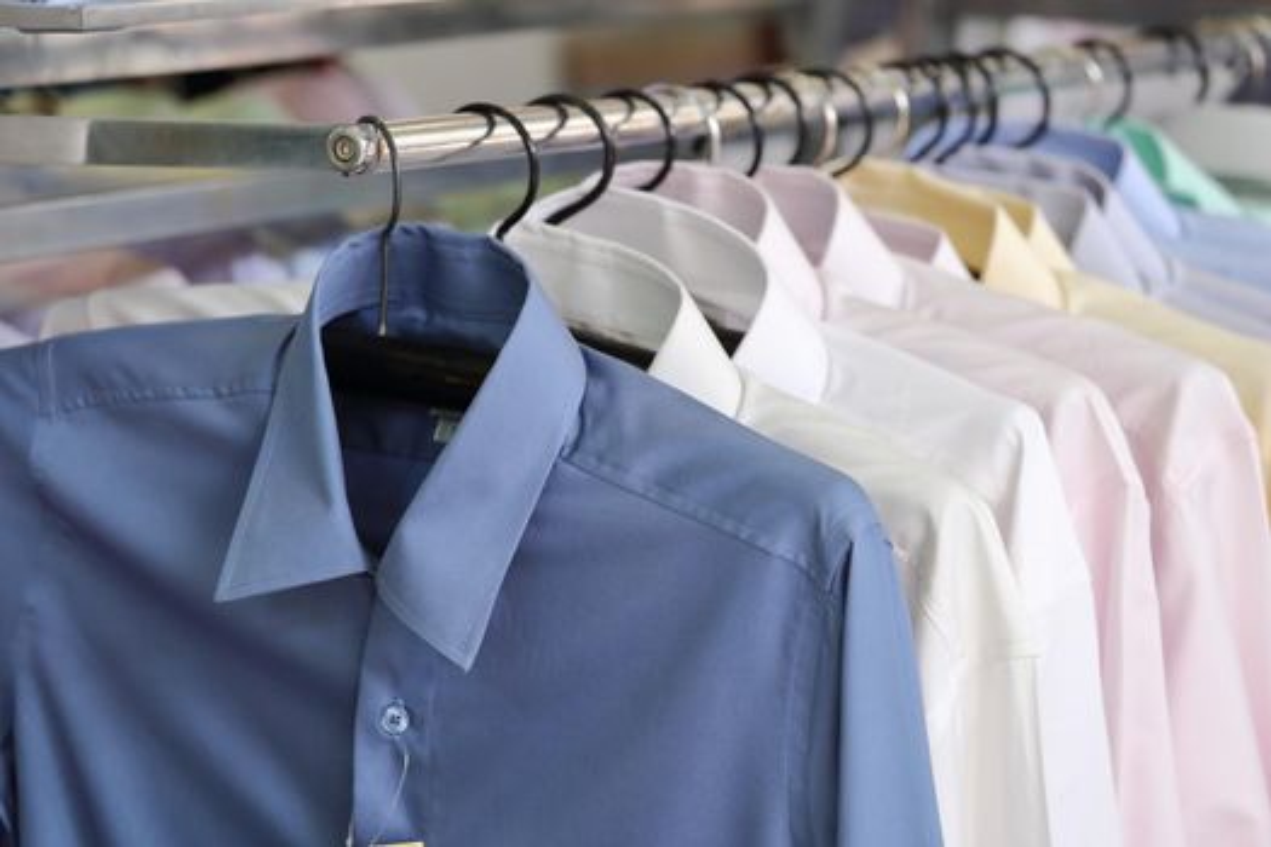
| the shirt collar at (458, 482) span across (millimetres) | 130 |
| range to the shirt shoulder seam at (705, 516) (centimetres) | 125.4 |
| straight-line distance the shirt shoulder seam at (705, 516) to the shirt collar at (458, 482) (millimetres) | 114 |
